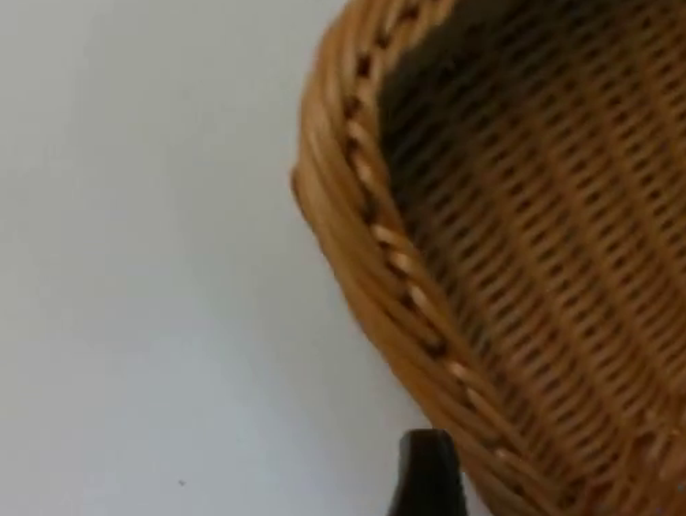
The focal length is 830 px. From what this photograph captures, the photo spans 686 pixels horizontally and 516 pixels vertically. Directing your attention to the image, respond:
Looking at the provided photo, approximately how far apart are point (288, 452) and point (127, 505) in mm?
44

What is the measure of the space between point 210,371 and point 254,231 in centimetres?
3.8

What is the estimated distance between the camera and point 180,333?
0.213 m

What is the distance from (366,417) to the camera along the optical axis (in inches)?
9.44

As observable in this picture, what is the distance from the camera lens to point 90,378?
8.03 inches

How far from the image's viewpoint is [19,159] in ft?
0.634

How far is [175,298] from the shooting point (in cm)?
21.2

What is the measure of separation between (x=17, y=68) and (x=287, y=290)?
86mm

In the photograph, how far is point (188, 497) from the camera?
21.7 centimetres

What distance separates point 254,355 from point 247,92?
0.069 metres

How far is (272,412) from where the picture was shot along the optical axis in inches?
8.91

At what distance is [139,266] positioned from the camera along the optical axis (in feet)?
0.680

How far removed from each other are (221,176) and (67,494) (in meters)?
0.086

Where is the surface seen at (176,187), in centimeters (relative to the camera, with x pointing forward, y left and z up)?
(21.1, 4.2, 1.8)

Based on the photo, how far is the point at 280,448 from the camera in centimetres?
22.8

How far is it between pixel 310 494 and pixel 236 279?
64mm

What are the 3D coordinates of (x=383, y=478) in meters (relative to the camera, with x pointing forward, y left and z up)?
(0.244, -0.012, -0.064)

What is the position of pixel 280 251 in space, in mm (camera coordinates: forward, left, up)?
(225, 17, 2)
